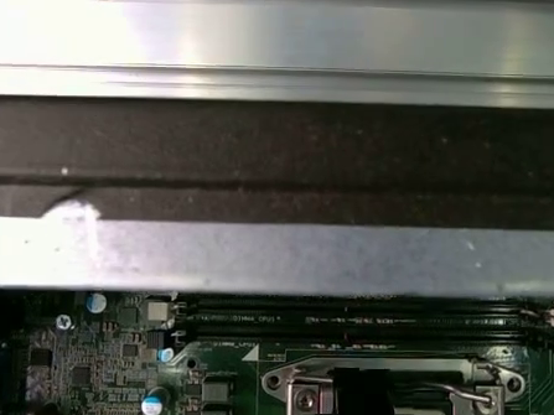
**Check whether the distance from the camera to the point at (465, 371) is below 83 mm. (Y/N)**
N.

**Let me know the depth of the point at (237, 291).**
49 mm or so.

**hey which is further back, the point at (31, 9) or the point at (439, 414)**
It's the point at (31, 9).

